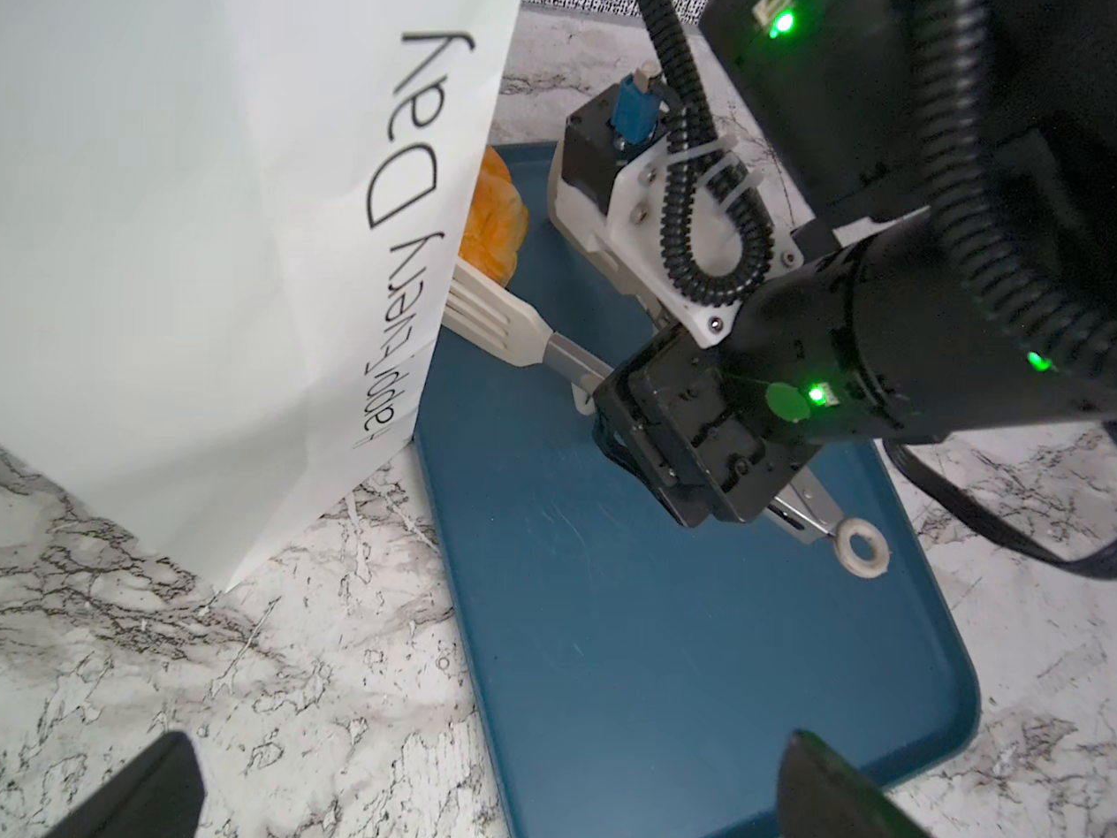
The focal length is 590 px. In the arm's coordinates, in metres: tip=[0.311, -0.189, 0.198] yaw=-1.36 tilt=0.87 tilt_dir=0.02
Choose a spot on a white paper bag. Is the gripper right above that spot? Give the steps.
White paper bag: pixel (83, 139)
Where the gripper would land: (386, 712)
Gap right in the picture ≈ -0.055 m
Gap up in the picture ≈ 0.066 m
Picture right, in the arm's axes = (cos(yaw), sin(yaw)) = (cos(-1.36), sin(-1.36)) = (0.209, -0.978)
Picture up, in the arm's axes = (-sin(yaw), cos(yaw)) = (0.978, 0.209)
Move = gap right × picture right + gap up × picture up = -0.055 × (0.209, -0.978) + 0.066 × (0.978, 0.209) = (0.053, 0.068) m
Target = tip + move = (0.311, -0.189) + (0.053, 0.068) = (0.364, -0.121) m
Length of the move = √(0.053² + 0.068²) = 0.086 m
Lined up (within 0.02 m)? 0.086 ≥ 0.02, so no
